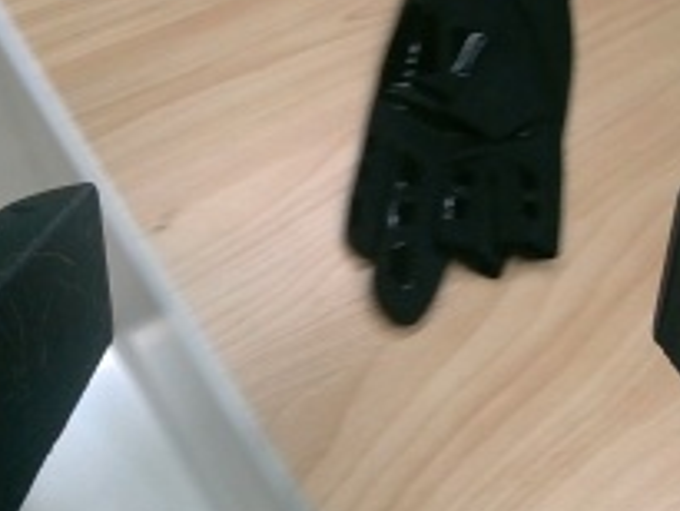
Q1. Find the distance between the spot at pixel column 273, row 247 and the camera.
[A] 60.9 cm [B] 31.4 cm
A1. B

Q2. Q: distance between the spot at pixel column 21, row 336 and the spot at pixel column 512, row 303?
[A] 26.3 cm [B] 12.1 cm
A2. A

Q3. Quick one: depth of the spot at pixel column 512, row 303?
[A] 31.6 cm [B] 10.0 cm [C] 17.8 cm
A3. A

Q4. Is the spot at pixel column 296, row 459 less than 40 cm from the camera?
[A] No [B] Yes
A4. B

Q5. Length of the straight line joining the spot at pixel column 296, row 459 and the spot at pixel column 270, row 11?
[A] 45.6 cm [B] 23.4 cm
A5. B

Q6. Give the depth of the spot at pixel column 230, row 323 relative to the camera.
[A] 15.7 cm [B] 29.5 cm
A6. B

Q7. I'm trying to tell which is farther from the camera, the spot at pixel column 21, row 336 or the spot at pixel column 270, row 11.
[A] the spot at pixel column 21, row 336 [B] the spot at pixel column 270, row 11
A7. B

